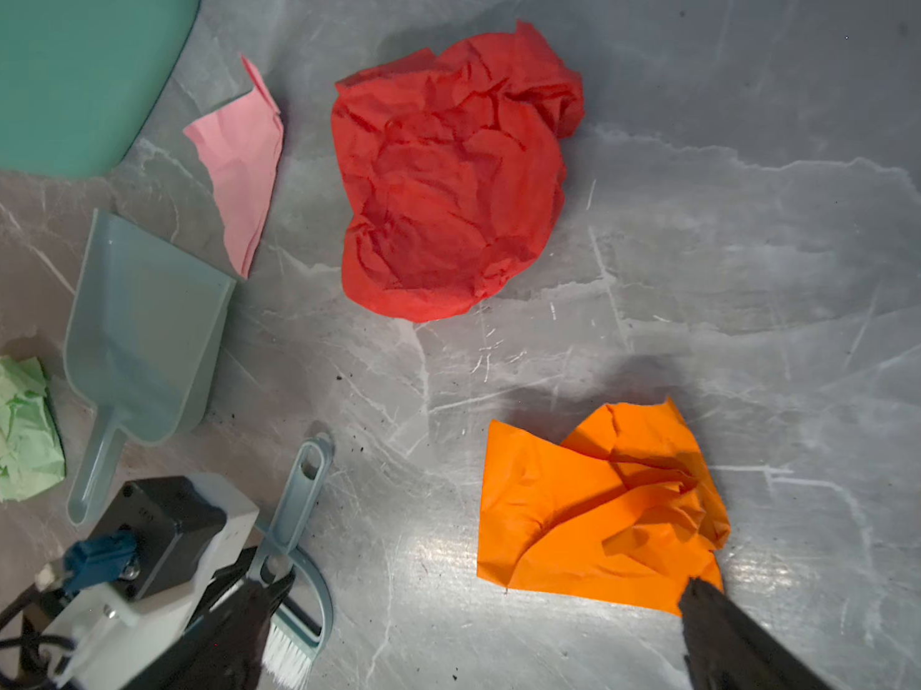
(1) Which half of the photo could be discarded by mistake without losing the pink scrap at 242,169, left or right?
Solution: Right.
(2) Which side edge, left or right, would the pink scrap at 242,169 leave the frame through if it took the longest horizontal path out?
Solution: Right.
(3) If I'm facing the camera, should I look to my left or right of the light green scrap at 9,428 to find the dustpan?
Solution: Left.
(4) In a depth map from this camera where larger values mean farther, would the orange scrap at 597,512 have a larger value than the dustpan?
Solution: No.
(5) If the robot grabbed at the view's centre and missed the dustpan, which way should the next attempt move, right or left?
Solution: Left.
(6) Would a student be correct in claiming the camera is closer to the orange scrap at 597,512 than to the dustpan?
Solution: Yes.
